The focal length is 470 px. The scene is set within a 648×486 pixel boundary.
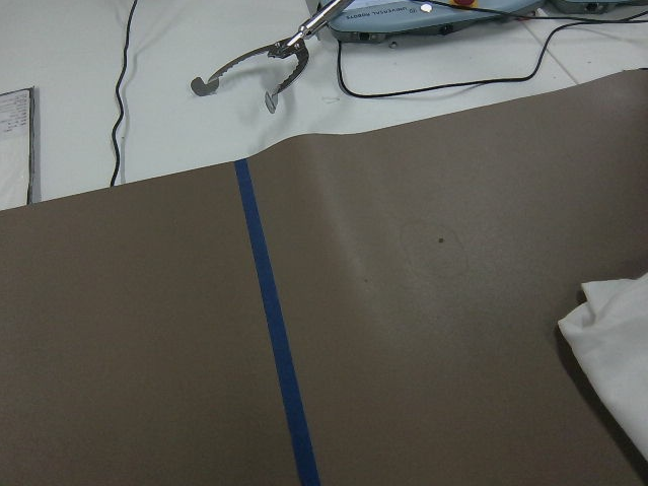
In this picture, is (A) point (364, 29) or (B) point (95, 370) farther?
(A) point (364, 29)

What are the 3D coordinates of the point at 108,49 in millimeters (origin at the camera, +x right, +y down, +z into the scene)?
(-297, -267, 649)

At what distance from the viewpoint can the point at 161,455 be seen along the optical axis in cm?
25.1

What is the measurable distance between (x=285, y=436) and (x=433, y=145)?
24.0 cm

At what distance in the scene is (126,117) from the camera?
0.57 metres

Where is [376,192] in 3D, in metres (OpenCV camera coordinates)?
(0.039, -0.037, 0.346)

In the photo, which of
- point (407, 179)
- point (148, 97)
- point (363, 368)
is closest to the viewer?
point (363, 368)

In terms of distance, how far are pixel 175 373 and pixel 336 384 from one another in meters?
0.09

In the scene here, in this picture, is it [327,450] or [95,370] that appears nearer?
[327,450]

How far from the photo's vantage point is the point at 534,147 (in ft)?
1.19

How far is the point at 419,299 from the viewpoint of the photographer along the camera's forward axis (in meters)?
0.29

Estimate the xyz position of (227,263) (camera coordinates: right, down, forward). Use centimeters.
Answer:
(-6.5, 1.4, 31.7)

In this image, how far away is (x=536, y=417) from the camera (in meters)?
0.25

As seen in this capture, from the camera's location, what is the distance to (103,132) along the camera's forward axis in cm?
55.5

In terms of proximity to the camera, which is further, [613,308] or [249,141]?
[249,141]

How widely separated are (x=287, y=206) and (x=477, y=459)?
200 mm

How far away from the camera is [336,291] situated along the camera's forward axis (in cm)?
30.1

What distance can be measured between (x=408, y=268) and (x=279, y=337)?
0.310 feet

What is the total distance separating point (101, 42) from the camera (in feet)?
2.17

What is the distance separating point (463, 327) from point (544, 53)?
47.3cm

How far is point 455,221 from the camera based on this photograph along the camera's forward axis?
0.33 meters

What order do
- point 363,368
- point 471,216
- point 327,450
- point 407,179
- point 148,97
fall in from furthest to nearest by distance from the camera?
1. point 148,97
2. point 407,179
3. point 471,216
4. point 363,368
5. point 327,450

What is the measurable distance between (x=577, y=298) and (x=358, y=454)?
0.540 feet
